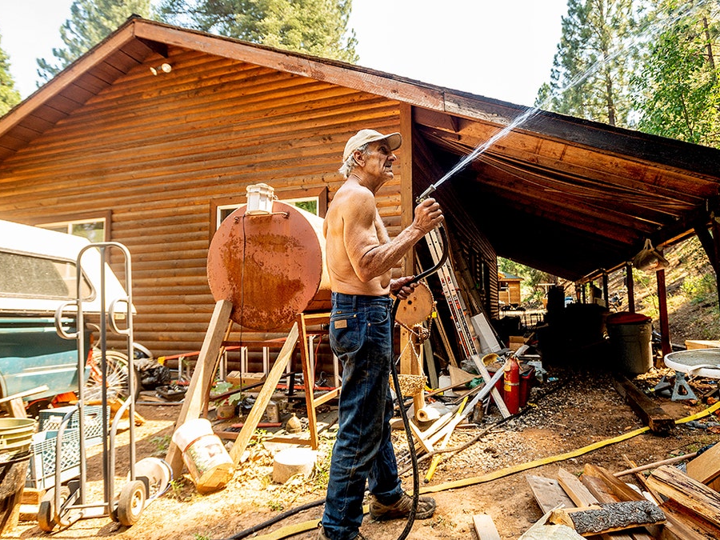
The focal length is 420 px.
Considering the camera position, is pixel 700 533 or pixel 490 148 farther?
pixel 490 148

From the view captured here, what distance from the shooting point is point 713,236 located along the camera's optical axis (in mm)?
4488

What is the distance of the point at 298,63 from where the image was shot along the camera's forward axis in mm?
6454

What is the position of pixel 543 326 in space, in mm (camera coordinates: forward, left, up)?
(13452, -5994, -1847)

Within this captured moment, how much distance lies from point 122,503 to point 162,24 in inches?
309

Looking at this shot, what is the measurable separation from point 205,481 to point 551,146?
15.6 feet

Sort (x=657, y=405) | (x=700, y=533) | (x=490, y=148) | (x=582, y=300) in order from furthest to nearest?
(x=582, y=300)
(x=490, y=148)
(x=657, y=405)
(x=700, y=533)

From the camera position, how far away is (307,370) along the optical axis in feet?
12.9

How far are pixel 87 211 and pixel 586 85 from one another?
25621 mm

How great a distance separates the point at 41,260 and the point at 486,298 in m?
10.7

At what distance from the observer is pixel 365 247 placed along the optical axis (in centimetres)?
229

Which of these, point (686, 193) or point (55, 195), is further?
point (55, 195)

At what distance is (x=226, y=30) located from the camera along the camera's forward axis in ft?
71.9

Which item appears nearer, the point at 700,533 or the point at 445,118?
the point at 700,533

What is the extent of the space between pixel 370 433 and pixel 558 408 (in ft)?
12.9

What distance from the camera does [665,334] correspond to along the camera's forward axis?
24.5 ft

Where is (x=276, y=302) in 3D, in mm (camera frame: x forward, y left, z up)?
(3982, 769, -306)

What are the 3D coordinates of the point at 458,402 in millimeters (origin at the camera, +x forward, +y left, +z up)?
(5352, -1265, -1690)

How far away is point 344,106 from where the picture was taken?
6994mm

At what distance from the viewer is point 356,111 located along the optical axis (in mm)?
6875

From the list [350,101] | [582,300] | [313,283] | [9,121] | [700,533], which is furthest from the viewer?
[582,300]

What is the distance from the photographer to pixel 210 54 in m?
7.33

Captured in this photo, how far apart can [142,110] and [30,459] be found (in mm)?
7434
